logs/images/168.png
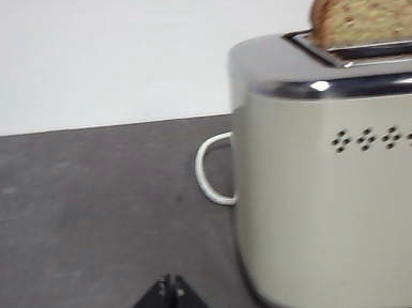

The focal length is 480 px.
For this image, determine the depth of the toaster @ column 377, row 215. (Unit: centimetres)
About 29.5 cm
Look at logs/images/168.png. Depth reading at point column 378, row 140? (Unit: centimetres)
About 27.6 cm
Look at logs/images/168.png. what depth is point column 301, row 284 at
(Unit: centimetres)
About 31.8 cm
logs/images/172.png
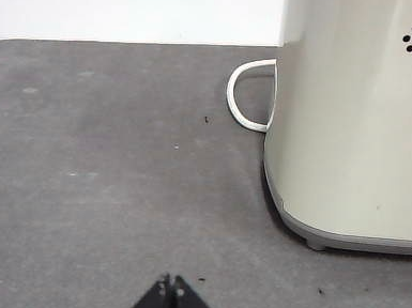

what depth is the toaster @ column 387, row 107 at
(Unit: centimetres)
About 26.8 cm
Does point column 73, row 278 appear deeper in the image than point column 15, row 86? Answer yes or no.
No
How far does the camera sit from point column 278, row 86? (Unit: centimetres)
About 34.8 cm
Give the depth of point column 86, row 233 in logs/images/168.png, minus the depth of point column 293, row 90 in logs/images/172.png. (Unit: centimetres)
17.8 cm
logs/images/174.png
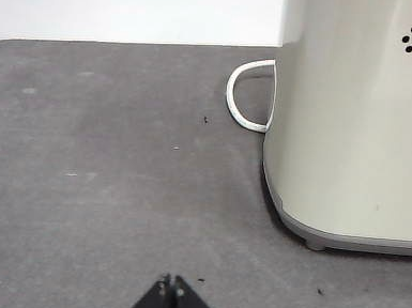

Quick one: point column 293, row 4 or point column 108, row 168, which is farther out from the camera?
Point column 108, row 168
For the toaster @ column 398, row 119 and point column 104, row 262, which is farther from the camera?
Point column 104, row 262
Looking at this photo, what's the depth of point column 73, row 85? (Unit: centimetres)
About 59.2 cm
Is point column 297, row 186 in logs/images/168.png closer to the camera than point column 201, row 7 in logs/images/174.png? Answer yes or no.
Yes
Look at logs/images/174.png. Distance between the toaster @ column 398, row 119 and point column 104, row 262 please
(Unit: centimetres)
About 19.6 cm
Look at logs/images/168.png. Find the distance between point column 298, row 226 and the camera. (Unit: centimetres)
About 30.2 cm
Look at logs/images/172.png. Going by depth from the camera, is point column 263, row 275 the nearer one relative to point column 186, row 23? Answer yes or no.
Yes
